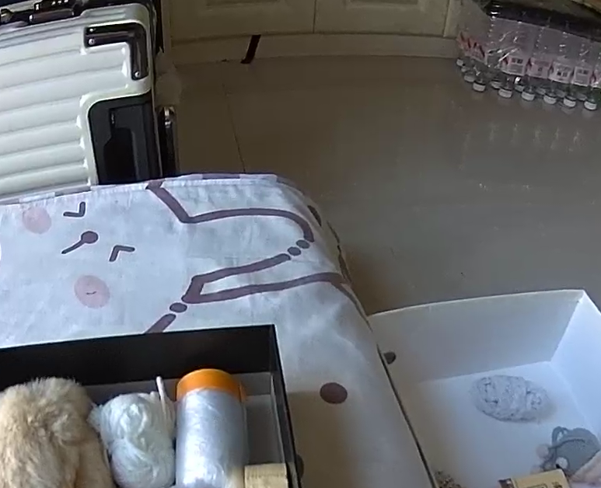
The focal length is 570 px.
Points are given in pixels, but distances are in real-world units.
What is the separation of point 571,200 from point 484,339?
0.526 meters

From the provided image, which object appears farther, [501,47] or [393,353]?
[501,47]

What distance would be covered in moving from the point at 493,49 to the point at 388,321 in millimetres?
961

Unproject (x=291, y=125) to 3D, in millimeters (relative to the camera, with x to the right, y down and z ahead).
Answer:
(-19, -247, 1154)

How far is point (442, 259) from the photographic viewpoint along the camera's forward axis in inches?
31.77

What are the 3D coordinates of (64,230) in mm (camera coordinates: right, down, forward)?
(-236, -20, 532)

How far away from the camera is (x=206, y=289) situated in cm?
47.1

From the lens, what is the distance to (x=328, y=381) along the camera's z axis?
40.0 cm

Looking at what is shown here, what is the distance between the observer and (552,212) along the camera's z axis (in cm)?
92.6

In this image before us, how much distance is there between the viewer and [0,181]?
21.91 inches

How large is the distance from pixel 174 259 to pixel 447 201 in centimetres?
57.3

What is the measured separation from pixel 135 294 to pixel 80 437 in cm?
19.4

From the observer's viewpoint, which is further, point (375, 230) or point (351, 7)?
point (351, 7)

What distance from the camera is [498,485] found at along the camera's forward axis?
47.5cm

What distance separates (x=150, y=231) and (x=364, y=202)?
468 mm

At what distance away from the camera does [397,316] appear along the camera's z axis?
21.50 inches

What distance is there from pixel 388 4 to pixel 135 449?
4.544ft

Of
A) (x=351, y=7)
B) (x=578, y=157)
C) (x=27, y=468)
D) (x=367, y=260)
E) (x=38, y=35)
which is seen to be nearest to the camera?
(x=27, y=468)

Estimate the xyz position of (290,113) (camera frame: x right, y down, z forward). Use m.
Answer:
(-0.024, -0.283, 1.203)

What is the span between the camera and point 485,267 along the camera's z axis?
0.794 metres

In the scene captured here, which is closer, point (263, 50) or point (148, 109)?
point (148, 109)

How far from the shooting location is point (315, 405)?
0.383m

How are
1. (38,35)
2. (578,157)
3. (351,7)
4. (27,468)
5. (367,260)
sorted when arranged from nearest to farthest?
(27,468) → (38,35) → (367,260) → (578,157) → (351,7)
